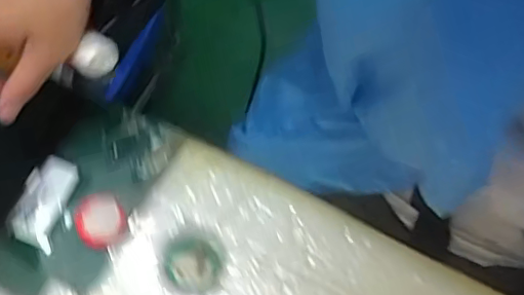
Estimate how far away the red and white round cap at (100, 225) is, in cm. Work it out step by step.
Endpoints: (100, 194), (100, 249)
Physical size ≈ 4.4 cm
Size in pixels = 249 - 194 = 55 px
Focal length ≈ 570 px
Depth = focal length * physical size / size in pixels = 570 * 4.4 / 55 = 45.6 cm
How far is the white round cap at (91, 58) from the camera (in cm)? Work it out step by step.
Endpoints: (107, 37), (85, 77)
Physical size ≈ 3.4 cm
Size in pixels = sqrt((107 - 85)^2 + (77 - 37)^2) = 46 px
Depth = focal length * physical size / size in pixels = 570 * 3.4 / 46 = 42.1 cm
